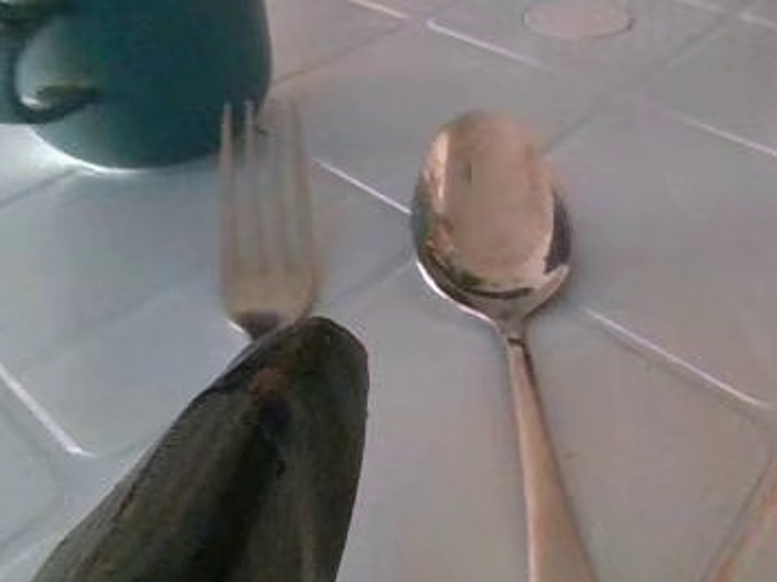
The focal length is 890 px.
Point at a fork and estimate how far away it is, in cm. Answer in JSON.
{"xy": [266, 220], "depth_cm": 24.0}
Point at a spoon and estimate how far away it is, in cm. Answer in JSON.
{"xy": [503, 264], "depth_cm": 21.6}
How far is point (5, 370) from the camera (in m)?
0.19
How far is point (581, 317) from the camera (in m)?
0.21
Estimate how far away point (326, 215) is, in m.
0.24
